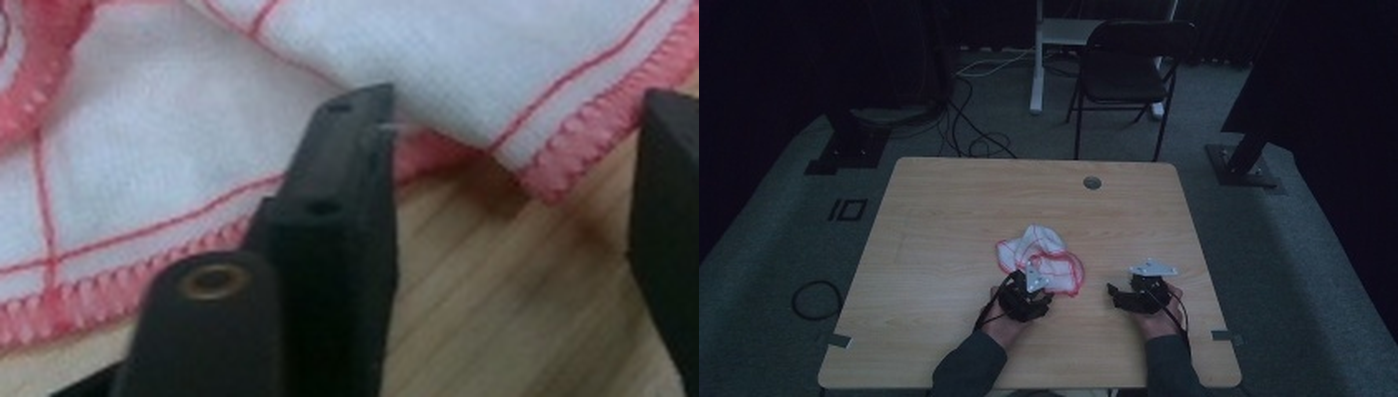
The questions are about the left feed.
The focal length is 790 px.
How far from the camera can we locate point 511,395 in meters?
0.105

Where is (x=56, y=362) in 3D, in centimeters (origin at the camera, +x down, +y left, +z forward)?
(2.2, 4.0, 11.7)

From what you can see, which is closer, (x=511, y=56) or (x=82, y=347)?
(x=511, y=56)

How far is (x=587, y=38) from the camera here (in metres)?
0.099

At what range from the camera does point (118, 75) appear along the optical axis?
12.5 centimetres

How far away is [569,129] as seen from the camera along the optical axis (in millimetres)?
93

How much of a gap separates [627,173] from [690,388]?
0.038 metres

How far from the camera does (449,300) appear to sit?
111mm

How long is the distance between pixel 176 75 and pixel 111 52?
18 millimetres

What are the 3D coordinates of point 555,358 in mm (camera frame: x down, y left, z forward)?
(22, -28, 106)

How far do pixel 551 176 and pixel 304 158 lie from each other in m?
0.031

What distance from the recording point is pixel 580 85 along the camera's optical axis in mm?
95

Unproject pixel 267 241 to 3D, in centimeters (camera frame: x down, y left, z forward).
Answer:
(0.4, 0.7, 7.5)

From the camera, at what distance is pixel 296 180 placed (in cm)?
8.0

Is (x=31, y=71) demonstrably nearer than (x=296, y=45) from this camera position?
No

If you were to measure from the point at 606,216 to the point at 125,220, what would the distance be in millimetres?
70

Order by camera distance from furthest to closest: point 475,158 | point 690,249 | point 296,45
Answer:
1. point 475,158
2. point 296,45
3. point 690,249

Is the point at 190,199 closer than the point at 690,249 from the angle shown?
No

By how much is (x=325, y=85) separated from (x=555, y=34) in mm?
31

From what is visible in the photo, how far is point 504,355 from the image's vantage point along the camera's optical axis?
0.353 feet

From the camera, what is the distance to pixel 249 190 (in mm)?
103

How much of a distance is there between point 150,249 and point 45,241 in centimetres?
1.6

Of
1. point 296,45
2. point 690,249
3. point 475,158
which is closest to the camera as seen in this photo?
point 690,249
